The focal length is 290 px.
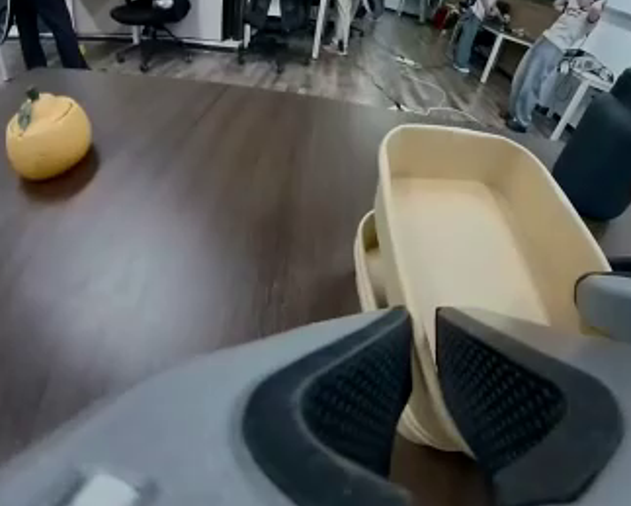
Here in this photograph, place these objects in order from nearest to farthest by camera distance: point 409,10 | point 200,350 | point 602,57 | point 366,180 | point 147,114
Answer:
1. point 200,350
2. point 366,180
3. point 147,114
4. point 602,57
5. point 409,10

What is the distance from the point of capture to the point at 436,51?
11.409 feet

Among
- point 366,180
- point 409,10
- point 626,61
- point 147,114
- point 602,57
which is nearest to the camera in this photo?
point 366,180

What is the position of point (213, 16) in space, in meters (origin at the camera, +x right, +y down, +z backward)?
(-1.079, -1.990, -2.192)

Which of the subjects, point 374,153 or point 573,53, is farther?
point 573,53

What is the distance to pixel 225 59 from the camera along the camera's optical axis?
7.654 ft

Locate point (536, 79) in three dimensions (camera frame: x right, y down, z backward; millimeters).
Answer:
(1825, -1442, -1715)

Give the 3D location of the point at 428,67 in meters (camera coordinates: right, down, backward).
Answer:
(1.261, -2.226, -2.884)

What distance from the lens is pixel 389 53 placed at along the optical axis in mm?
3050

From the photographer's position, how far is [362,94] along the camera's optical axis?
2.150 metres

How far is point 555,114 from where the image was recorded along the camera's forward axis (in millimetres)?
2295

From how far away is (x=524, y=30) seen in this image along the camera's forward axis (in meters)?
2.581

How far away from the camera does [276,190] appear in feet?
1.007

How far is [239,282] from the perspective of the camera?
0.243 metres

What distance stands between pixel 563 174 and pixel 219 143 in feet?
1.517

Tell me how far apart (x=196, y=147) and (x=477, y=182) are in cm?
31.1

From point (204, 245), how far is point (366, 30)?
192.57 inches

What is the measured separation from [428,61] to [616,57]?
2.333 meters

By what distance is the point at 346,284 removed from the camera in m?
0.245

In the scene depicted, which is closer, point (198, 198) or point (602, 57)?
point (198, 198)

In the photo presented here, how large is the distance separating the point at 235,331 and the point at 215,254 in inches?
2.68

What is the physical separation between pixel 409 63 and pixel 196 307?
144.34 inches

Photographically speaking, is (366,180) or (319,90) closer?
(366,180)
